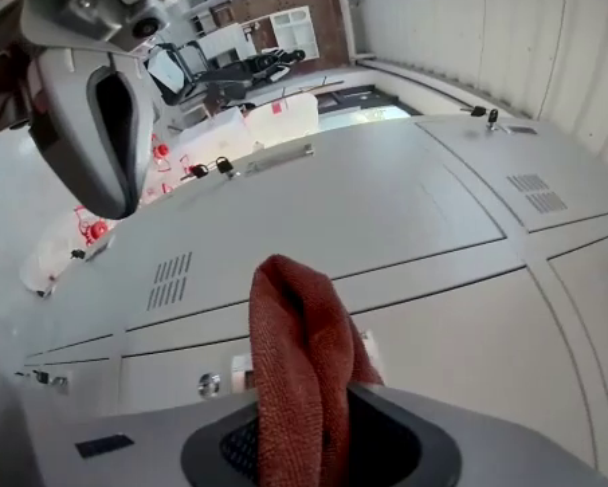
**From where this photo was taken, how far away is the locker doors at (458, 219) (millimeters)? Answer in JSON.**
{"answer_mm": 159}

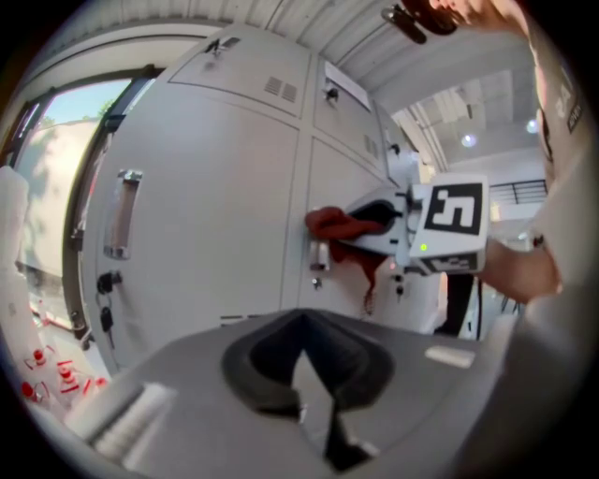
**From where this photo was taken, how far away is the spot at pixel (406, 127) (millimeters)? Answer in JSON.**
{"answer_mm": 3065}

